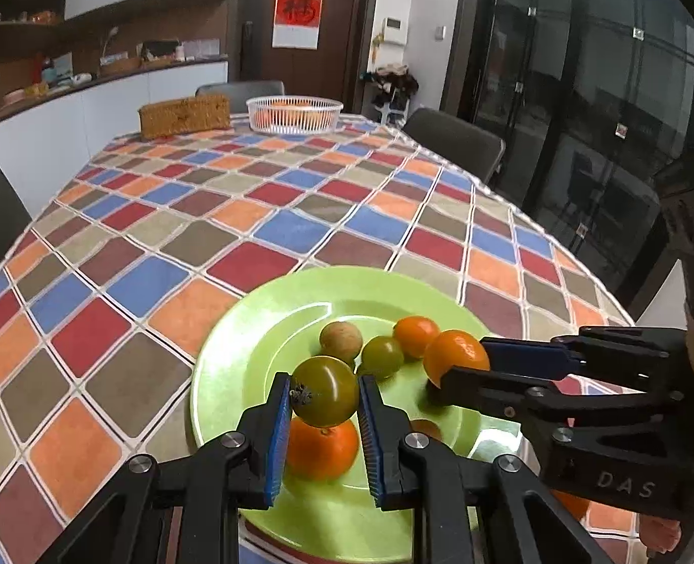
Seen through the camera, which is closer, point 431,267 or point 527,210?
point 431,267

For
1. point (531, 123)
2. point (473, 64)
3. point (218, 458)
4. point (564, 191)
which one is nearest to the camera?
point (218, 458)

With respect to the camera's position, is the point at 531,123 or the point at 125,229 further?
the point at 531,123

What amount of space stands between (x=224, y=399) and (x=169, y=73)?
1.892m

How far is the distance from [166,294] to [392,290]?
0.199 meters

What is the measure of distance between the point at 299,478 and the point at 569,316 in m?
0.345

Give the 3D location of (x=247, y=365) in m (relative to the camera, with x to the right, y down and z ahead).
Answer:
(-0.064, 0.053, 0.187)

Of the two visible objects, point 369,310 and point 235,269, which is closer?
point 369,310

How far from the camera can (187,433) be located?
155mm

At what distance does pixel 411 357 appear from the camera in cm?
22.1

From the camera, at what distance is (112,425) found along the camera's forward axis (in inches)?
5.66

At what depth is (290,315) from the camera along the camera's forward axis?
0.746 feet

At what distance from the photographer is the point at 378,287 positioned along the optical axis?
0.261 m

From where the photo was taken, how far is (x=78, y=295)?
0.222 meters

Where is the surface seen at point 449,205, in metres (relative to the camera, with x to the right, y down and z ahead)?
(0.167, -0.125, 0.477)

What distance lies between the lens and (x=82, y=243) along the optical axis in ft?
0.934

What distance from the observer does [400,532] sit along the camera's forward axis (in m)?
0.116

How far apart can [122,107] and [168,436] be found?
1.934 m

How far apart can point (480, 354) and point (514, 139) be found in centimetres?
172.6

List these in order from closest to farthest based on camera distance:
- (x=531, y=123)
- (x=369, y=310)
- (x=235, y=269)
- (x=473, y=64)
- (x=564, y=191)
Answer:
(x=369, y=310), (x=235, y=269), (x=564, y=191), (x=531, y=123), (x=473, y=64)

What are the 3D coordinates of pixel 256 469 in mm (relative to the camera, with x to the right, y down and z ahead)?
(-22, 47, 66)

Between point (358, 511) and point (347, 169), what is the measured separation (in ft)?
1.717

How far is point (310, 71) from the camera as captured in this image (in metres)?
1.938
